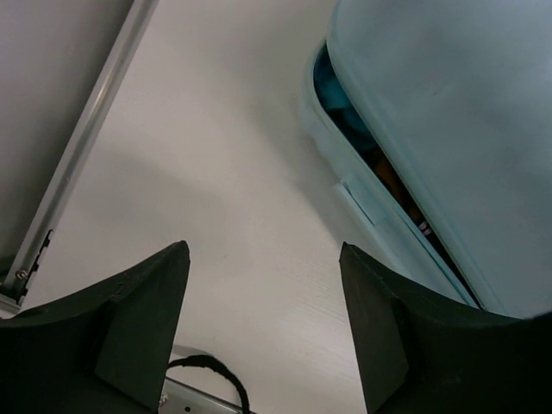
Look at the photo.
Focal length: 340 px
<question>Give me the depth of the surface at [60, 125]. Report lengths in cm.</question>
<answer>35.7</answer>
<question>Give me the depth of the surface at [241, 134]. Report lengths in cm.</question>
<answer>35.2</answer>
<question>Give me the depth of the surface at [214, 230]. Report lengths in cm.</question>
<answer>35.4</answer>
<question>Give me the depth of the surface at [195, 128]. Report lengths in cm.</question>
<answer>34.9</answer>
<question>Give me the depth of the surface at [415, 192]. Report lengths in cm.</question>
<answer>21.9</answer>
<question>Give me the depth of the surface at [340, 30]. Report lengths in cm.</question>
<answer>20.2</answer>
